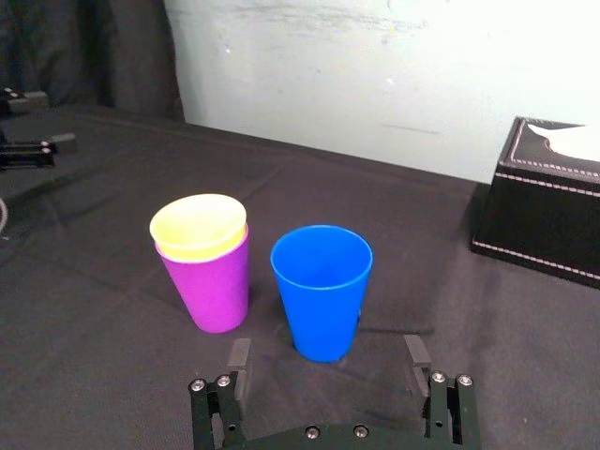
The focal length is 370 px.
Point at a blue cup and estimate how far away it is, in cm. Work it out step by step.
Pixel: (322, 262)
Edge pixels: (298, 351), (329, 226)
Size in pixels = √((329 - 298)² + (351 - 226)²) = 129 px
Actual size ≈ 9.1 cm
Depth = focal length × actual size / size in pixels = 370 × 9.1 / 129 = 26.1 cm
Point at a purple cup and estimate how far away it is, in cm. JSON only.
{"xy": [211, 286], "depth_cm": 24.8}
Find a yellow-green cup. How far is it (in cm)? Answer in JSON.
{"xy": [201, 227], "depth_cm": 28.2}
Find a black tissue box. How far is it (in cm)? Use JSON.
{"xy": [540, 220], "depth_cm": 30.8}
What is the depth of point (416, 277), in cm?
33.3
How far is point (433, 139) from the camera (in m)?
0.729
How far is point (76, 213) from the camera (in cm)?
43.6
